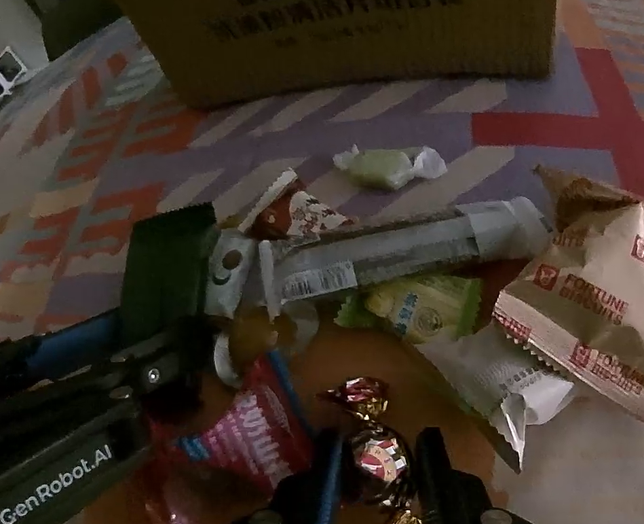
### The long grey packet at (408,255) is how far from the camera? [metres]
0.136

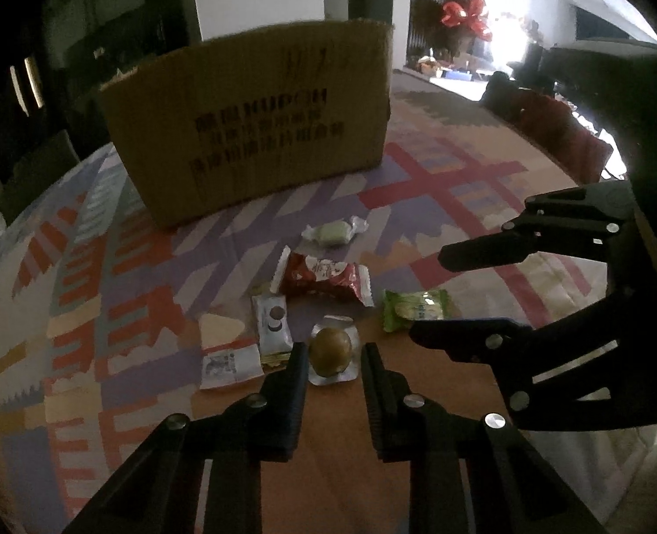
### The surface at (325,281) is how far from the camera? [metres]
0.166

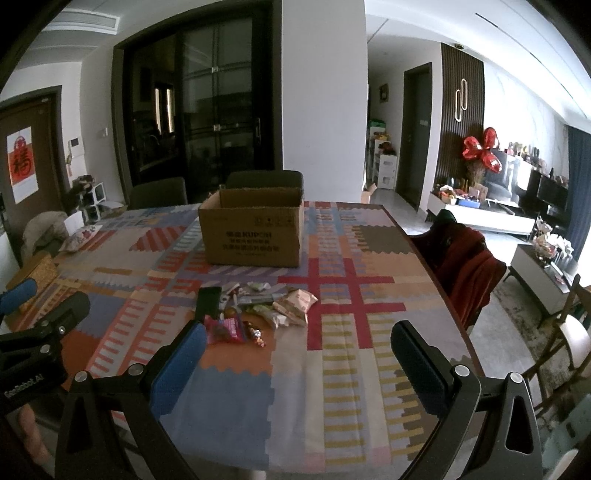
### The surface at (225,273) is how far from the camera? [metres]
0.520

